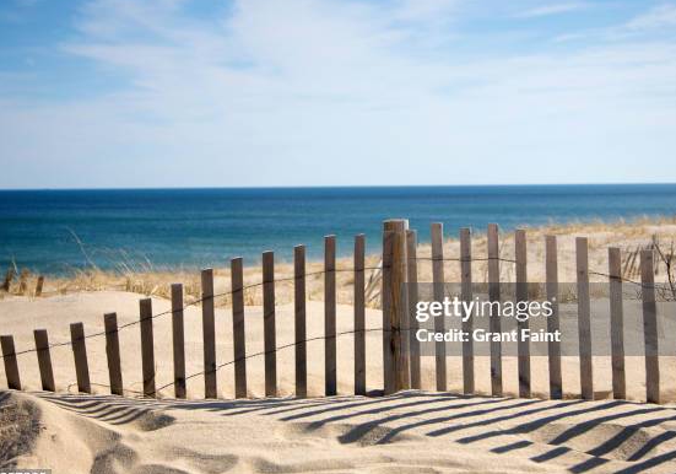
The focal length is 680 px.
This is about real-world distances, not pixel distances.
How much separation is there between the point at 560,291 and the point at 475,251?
667cm

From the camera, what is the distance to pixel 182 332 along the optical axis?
16.3 ft

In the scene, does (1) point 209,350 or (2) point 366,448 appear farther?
(1) point 209,350

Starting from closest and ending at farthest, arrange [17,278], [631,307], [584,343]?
[584,343]
[631,307]
[17,278]

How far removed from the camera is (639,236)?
50.1 ft

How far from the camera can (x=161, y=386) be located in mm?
5614

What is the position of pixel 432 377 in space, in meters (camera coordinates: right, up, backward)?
(0.81, -1.20, -5.84)

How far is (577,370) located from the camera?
5.86 meters

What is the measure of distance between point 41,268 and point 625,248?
2185cm

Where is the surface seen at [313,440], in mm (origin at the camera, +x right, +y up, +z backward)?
(-140, -1158, -3890)

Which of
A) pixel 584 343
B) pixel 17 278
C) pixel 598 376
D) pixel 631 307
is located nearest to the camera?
pixel 584 343

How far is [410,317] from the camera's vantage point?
15.8 ft

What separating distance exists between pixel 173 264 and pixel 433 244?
72.1 ft

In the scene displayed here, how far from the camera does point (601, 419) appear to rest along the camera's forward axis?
4.13 m

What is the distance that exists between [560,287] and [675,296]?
168 cm

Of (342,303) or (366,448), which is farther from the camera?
(342,303)

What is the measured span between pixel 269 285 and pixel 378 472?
1.79 metres

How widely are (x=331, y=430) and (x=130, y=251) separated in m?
32.0

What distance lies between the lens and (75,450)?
385cm

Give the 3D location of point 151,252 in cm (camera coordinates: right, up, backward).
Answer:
(-906, -75, -3298)

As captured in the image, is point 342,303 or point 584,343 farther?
point 342,303

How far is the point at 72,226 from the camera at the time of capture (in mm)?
55358

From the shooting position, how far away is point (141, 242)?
3978 cm
